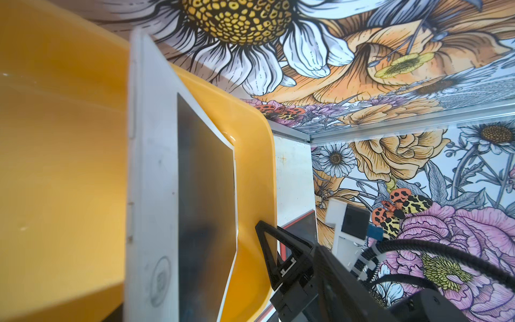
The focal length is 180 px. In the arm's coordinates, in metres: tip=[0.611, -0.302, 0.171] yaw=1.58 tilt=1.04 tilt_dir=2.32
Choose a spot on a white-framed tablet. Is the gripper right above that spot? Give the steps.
White-framed tablet: at (181, 246)
Spot straight below the gripper: (139, 223)
Offset right in the image ≈ -0.029 m, after correcting for the viewing angle (in raw pixels, the point is right of the landing spot)
Offset up in the image ≈ 0.009 m, after correcting for the viewing angle (in raw pixels, the point is below the landing spot)
Image right, in the arm's axes = (cos(yaw), sin(yaw)) = (cos(1.58), sin(1.58)) = (-0.009, 1.000)
Image up, in the arm's axes = (-sin(yaw), cos(yaw)) = (-1.000, -0.009)
Move = offset right · image right + offset up · image up = -0.029 · (-0.009, 1.000) + 0.009 · (-1.000, -0.009) = (-0.009, -0.029) m
Goal = tip + move = (0.611, -0.302) + (-0.009, -0.029) = (0.602, -0.331) m
Length of the move = √((-0.009)² + (-0.029)²) = 0.030 m
Lined up (within 0.02 m)? 0.030 ≥ 0.02, so no
